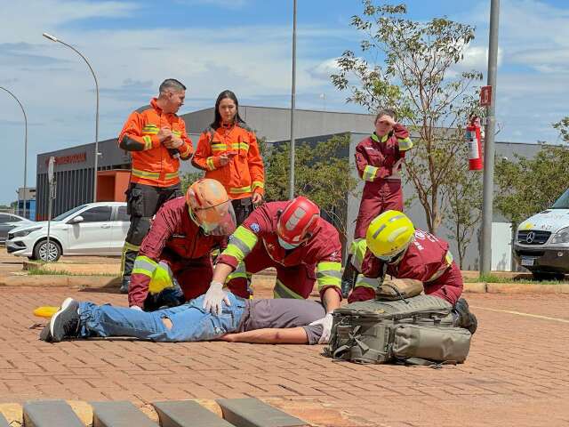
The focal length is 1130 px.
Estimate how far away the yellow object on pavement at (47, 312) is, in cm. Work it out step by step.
Opposite edges: (33, 310), (56, 312)
Actual size: about 19.0 cm
Size in the image = sqrt((56 - 33)^2 + (312 - 310)^2) = 23 px
Depth = focal length * actual size / size in the image = 1130 * 19.0 / 23 = 933.5 cm
